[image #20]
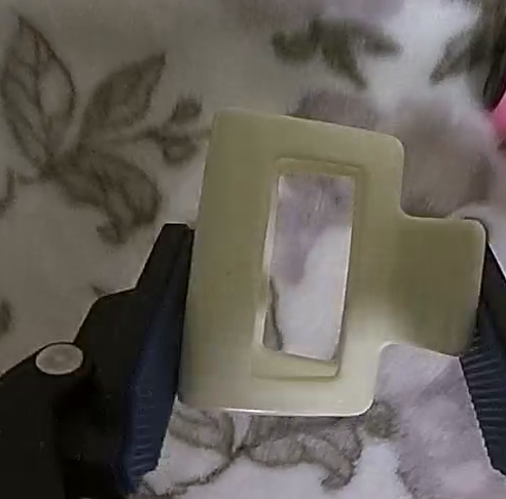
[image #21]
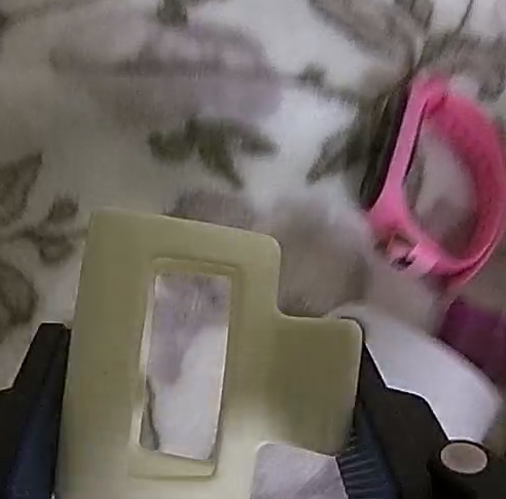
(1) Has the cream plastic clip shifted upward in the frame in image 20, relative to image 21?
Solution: Yes.
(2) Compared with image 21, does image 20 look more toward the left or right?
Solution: Left.
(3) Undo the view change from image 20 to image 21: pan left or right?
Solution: Left.
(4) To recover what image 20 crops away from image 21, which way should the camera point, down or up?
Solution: Up.
